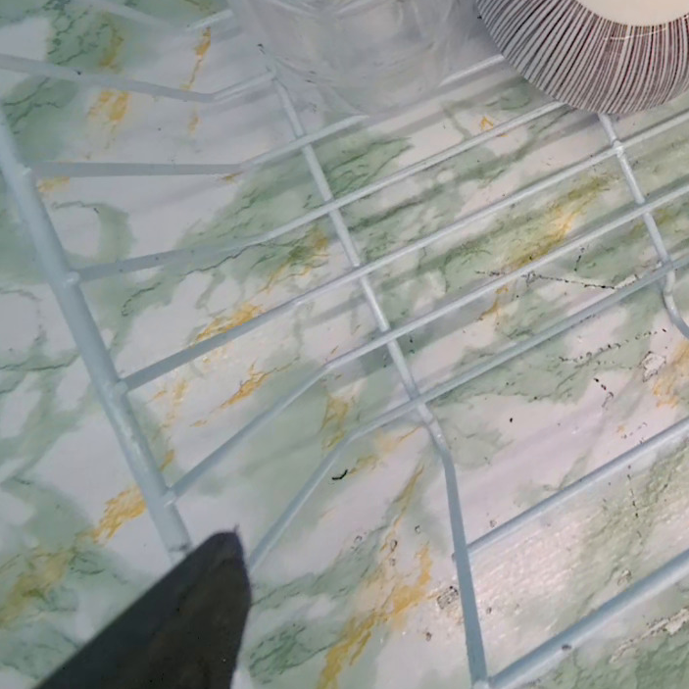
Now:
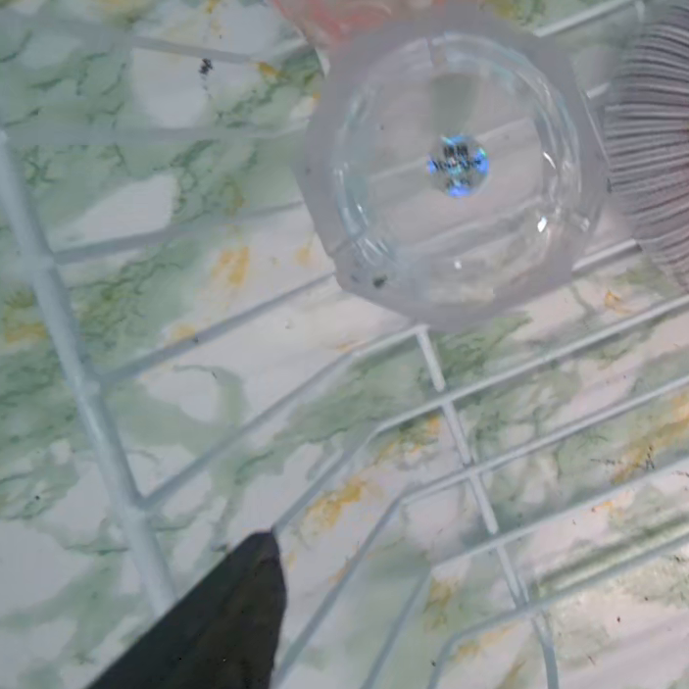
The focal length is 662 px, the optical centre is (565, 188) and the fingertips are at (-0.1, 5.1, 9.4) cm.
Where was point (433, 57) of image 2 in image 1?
out of view
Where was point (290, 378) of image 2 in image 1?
[176, 214]
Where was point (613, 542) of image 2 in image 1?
[501, 348]
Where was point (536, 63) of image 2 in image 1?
out of view
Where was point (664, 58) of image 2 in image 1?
out of view
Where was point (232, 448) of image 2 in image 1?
[118, 281]
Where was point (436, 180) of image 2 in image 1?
out of view
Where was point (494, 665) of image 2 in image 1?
[394, 475]
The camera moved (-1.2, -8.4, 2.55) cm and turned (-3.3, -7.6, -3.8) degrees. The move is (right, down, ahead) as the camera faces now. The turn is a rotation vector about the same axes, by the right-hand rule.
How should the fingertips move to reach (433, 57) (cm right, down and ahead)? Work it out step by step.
In image 1: out of view, so can't triangulate
Depth ≈ 14.3 cm
Right of the camera = (x - centre x) · depth / focal length = (433 - 565) · 14.3 / 662 = -2.9 cm
Down from the camera = (y - centre y) · depth / focal length = (57 - 188) · 14.3 / 662 = -2.8 cm
Offset = (right, down, depth) - fingertips = (-2.9, -2.8, 14.3) - (-0.1, 5.1, 9.4) = (-2.8, -7.9, 4.9) cm
Between the fingers? no
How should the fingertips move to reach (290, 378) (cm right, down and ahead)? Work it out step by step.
In image 1: (176, 214)
Lens distortion: small
Corrected for the turn = (176, 214) rotated by (3.3, 7.6, 3.8) degrees = (286, 154)
Shift in y = 154 - 378 = -224 px
Pixels from centre = 154 - 188 = -34 px
Depth = (focal length · move down - pixels from centre · move ahead) / shift = (662 · (-8.4) - (-34) · 2.55) / (-224) = (-5560.8 - (-86.7)) / (-224) = -5474.1 / (-224) = 24.4 cm
Right of the camera ≈ -10.2 cm
Down from the camera ≈ 6.6 cm
Offset = (right, down, depth) - fingertips = (-10.2, 6.6, 24.4) - (-0.1, 5.1, 9.4) = (-10.1, 1.5, 15.0) cm
Between the fingers? no
